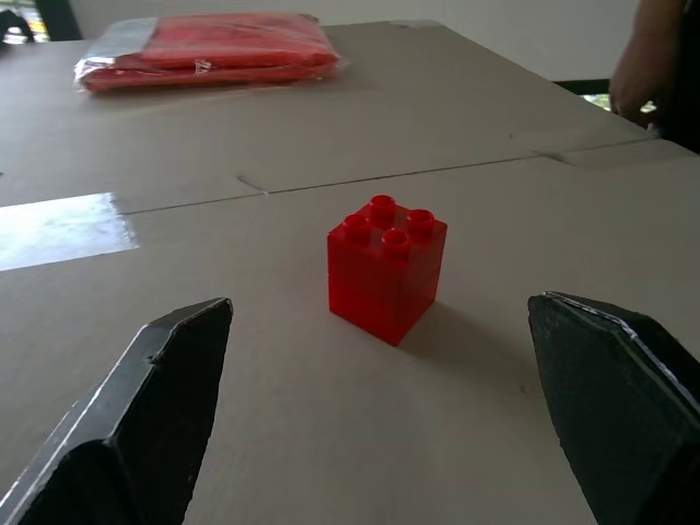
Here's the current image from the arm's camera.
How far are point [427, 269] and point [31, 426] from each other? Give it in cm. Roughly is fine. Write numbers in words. Fifteen centimetres
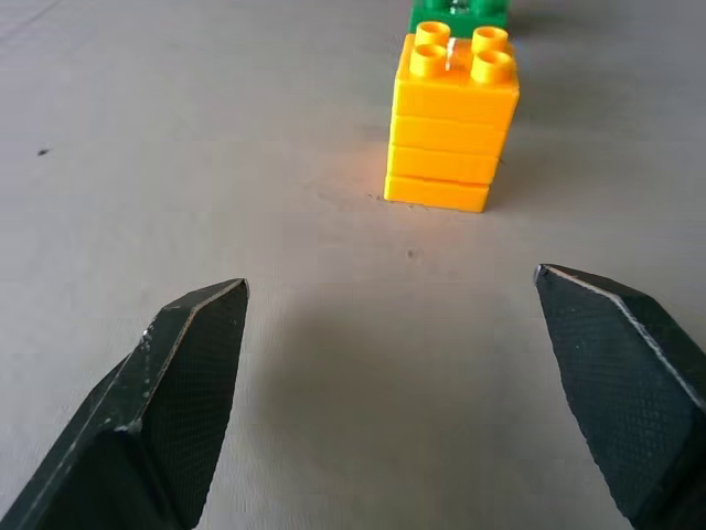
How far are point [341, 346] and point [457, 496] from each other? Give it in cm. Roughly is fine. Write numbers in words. Four centimetres
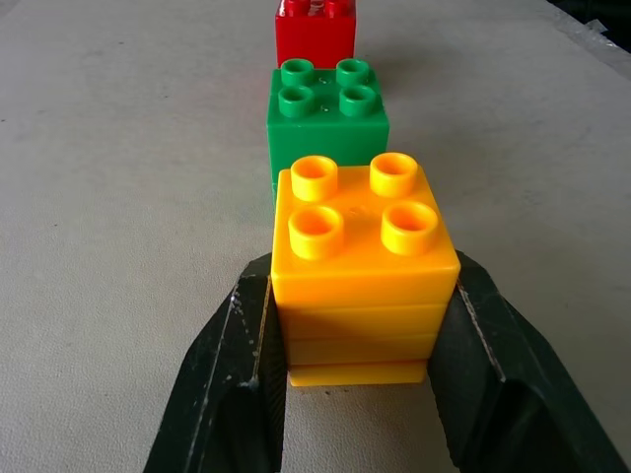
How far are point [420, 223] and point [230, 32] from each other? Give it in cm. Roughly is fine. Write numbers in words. Twenty-one centimetres
